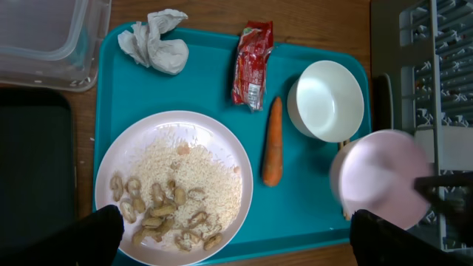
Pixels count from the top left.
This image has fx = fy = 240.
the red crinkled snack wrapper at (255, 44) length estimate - 11.7 centimetres
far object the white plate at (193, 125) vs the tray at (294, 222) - the tray
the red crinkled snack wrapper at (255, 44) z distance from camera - 34.1 centimetres
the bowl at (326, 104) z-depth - 38.1 centimetres
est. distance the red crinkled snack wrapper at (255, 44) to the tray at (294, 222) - 26.6 centimetres
